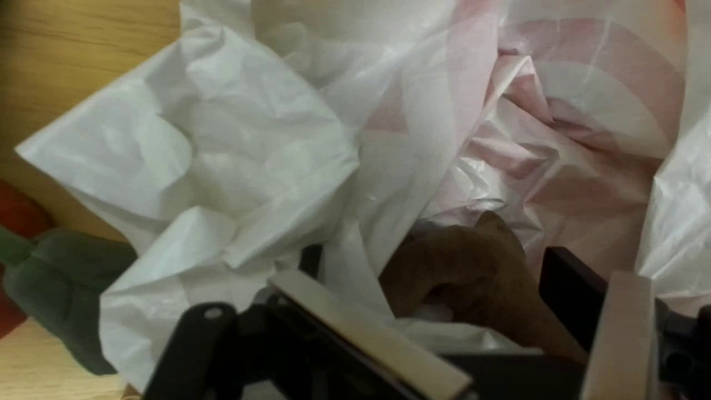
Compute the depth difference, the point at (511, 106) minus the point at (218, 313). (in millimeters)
Looks like 131 millimetres.
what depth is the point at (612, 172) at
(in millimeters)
Maybe 236 millimetres.
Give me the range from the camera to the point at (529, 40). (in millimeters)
That's 223 millimetres.
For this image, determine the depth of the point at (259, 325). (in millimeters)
107 millimetres from the camera.
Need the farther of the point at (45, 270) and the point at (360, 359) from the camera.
The point at (45, 270) sits farther back.
